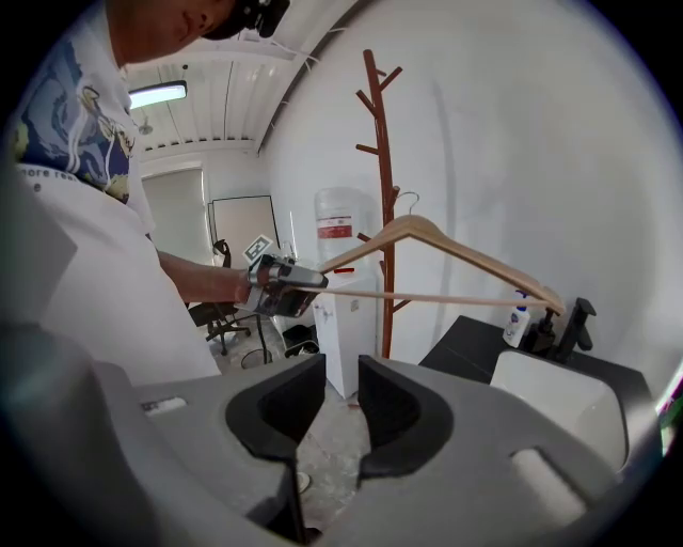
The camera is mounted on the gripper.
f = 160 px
The range from the camera to point column 209, row 171 is 200.3 centimetres.
Point column 328, row 160 is at a depth of 99.8 centimetres.
Looking through the camera, point column 211, row 306 is about 142.2 centimetres away.
